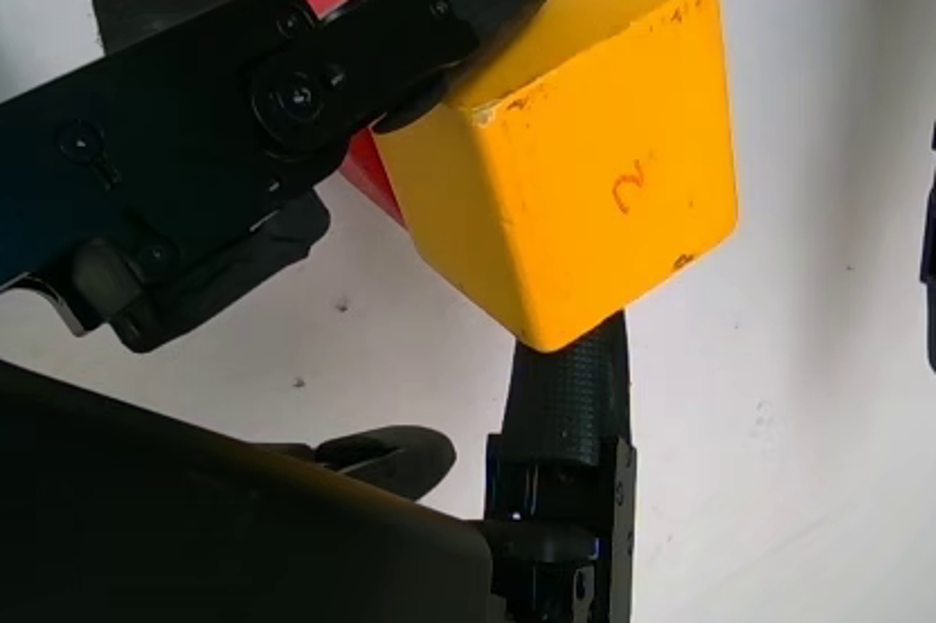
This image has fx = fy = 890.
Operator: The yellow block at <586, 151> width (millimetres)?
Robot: 60 millimetres or so.
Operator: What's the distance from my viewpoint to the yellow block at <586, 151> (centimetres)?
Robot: Close to 13.4 centimetres.
